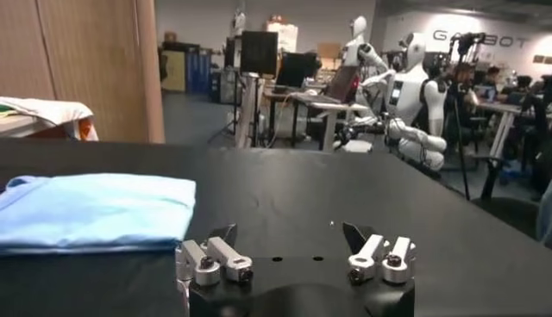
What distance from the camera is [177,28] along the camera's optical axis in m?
6.634

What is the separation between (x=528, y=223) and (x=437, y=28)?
6.533 meters

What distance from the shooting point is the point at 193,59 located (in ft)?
21.208

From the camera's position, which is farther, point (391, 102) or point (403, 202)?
point (391, 102)

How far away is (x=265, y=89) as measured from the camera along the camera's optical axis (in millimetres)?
2688

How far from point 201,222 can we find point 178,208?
4.0cm

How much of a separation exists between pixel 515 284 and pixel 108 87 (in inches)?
84.46

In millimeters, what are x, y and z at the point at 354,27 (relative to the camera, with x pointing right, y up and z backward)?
(766, 1343, -2797)

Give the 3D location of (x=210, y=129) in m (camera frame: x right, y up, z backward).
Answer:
(-0.979, 0.493, -4.153)

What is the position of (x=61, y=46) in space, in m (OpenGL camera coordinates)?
(-1.266, 0.682, -1.644)

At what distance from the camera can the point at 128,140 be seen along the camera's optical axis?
2024 millimetres

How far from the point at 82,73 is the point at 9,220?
5.747 feet

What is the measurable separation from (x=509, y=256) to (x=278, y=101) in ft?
6.861

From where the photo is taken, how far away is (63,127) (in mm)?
1228

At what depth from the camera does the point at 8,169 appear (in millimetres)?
549

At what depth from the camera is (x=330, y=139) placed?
190.8cm

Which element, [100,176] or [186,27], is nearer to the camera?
[100,176]

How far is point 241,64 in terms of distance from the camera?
92.18 inches

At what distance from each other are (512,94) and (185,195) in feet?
13.334

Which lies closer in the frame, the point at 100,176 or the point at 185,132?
the point at 100,176

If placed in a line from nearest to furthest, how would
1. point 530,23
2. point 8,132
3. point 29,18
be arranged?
1. point 8,132
2. point 29,18
3. point 530,23

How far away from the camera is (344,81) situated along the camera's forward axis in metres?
1.885

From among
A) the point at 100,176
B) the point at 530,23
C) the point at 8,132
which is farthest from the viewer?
the point at 530,23
